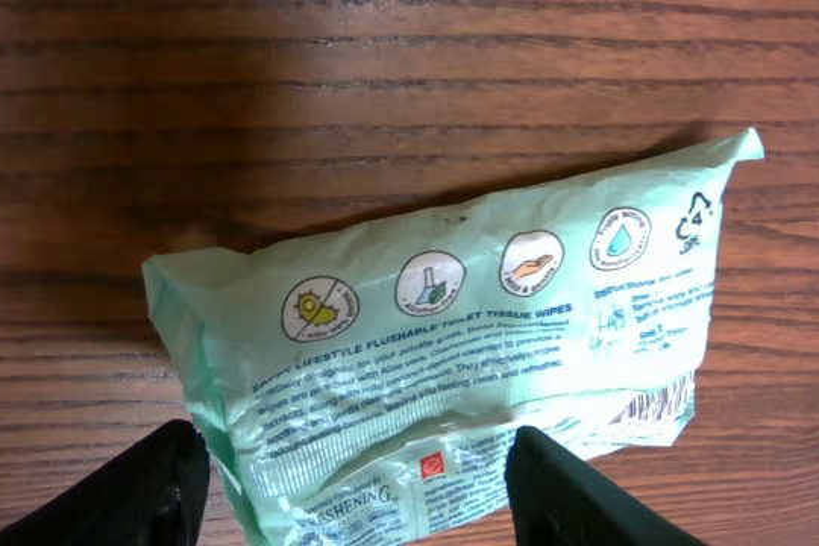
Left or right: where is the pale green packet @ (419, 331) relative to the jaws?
right
